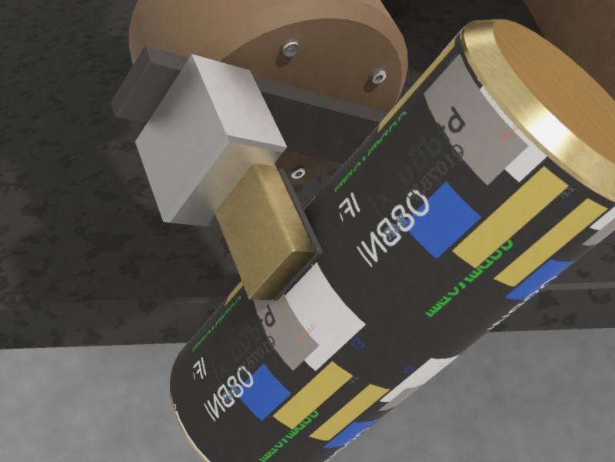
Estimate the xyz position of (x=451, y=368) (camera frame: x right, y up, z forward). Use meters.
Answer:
(0.254, -0.242, 1.391)

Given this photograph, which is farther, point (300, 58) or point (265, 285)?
point (300, 58)

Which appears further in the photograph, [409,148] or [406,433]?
[406,433]

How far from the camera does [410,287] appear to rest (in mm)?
167

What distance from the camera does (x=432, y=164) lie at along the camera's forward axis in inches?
6.20

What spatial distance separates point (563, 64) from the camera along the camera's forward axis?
17.6 centimetres

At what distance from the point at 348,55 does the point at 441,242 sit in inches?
3.19

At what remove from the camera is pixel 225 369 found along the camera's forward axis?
202mm

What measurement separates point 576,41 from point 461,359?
0.98m

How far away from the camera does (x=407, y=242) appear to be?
6.44 inches

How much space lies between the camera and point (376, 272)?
169 millimetres

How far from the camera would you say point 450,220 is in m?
0.16

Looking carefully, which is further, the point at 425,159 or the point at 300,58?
the point at 300,58

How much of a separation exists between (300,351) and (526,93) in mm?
79

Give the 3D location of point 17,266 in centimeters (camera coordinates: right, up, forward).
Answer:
(-14.2, -1.8, 38.7)

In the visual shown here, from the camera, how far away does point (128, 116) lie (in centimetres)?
19.9

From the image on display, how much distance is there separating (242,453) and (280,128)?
0.296 ft
